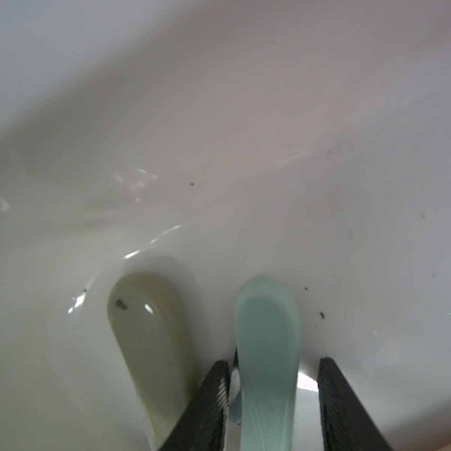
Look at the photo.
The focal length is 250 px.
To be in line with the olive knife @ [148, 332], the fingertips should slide 3.6cm to the left.
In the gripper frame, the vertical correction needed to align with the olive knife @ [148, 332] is 2.4cm up.
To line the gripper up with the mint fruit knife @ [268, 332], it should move 0.2cm to the right and 2.3cm up.
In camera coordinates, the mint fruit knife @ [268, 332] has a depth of 8.1cm.
